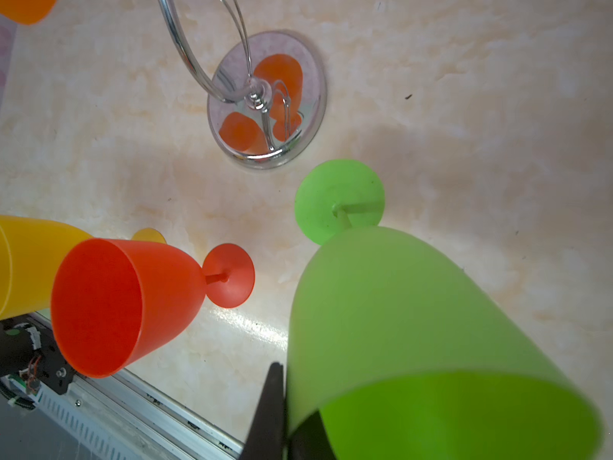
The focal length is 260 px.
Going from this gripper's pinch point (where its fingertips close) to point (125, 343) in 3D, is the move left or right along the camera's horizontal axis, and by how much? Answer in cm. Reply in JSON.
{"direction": "left", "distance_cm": 12.4}

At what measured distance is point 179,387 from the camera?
32.5 cm

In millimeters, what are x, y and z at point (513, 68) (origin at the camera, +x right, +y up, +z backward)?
(190, 140, -257)

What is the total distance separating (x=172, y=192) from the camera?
0.338 metres

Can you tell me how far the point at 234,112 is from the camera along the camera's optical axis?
0.299m

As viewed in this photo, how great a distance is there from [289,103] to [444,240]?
8.28 inches

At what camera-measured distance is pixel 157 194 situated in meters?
0.344

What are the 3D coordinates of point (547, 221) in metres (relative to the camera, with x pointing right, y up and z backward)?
(0.210, 0.007, -0.246)

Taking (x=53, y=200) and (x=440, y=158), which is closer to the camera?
(x=440, y=158)

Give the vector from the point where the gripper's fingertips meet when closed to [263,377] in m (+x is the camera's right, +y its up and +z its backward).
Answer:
(-0.042, -0.111, -0.205)

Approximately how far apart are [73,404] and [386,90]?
591 millimetres

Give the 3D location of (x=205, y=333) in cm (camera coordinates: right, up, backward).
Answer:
(-13.1, -12.5, -31.9)

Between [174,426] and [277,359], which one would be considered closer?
[277,359]

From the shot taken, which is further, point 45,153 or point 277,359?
point 45,153

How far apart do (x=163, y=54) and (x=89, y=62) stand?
5.93 inches

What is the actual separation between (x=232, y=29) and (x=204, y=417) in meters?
0.467

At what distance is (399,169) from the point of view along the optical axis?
10.82 inches

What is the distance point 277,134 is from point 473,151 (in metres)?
0.196

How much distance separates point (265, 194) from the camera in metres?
0.306

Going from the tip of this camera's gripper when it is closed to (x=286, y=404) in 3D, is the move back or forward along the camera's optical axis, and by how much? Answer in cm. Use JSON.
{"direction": "back", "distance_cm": 2.1}

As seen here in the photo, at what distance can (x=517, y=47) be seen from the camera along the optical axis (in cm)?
25.7

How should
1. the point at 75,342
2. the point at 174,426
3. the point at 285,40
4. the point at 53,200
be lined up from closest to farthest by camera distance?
the point at 75,342 → the point at 285,40 → the point at 174,426 → the point at 53,200

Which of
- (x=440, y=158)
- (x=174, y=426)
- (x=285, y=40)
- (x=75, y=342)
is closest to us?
(x=75, y=342)

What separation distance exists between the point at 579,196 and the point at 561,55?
11.8cm

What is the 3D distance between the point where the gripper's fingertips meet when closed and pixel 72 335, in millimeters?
170

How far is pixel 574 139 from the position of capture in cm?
24.4

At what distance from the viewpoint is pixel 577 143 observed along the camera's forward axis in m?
0.244
